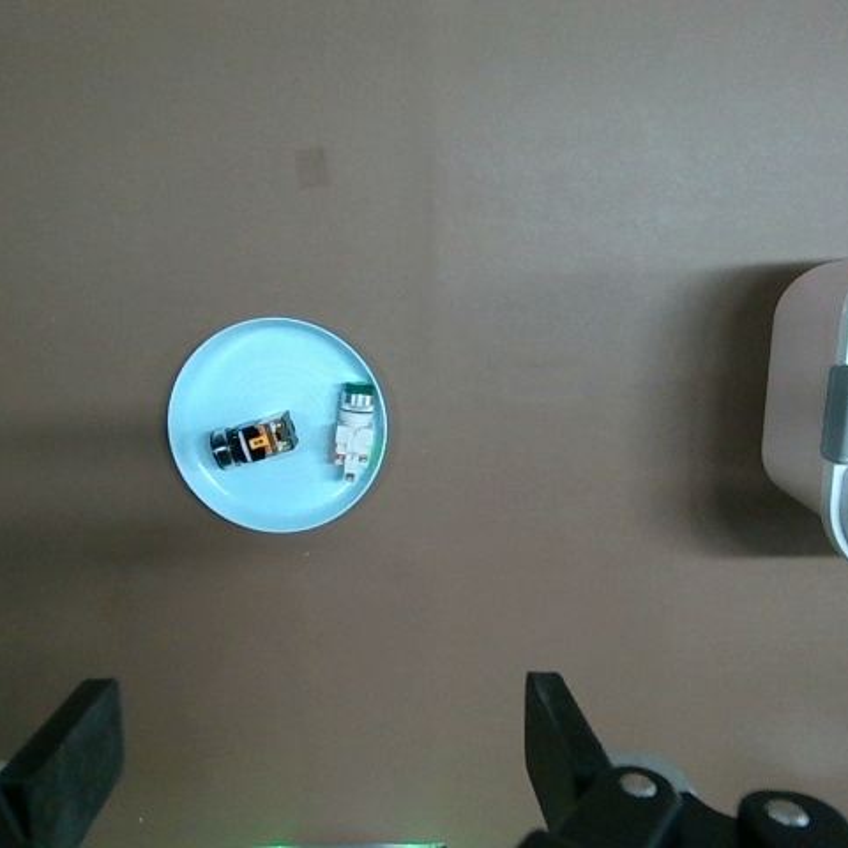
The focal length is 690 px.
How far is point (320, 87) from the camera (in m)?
0.541
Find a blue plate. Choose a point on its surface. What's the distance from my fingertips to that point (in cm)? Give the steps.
Where the fingertips would meet: at (328, 689), depth ≈ 16.4 cm
Blue plate: at (265, 366), depth ≈ 58.3 cm
Ahead = object depth − fingertip depth = 58.3 − 16.4 = 41.9 cm
Right of the fingertips ≈ -8.0 cm
Down from the fingertips ≈ -11.7 cm
Distance = √(ahead² + right² + down²) = √(41.9² + (-8.0)² + (-11.7)²) = 44.2 cm
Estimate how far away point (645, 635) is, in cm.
63.1
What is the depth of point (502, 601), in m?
0.627
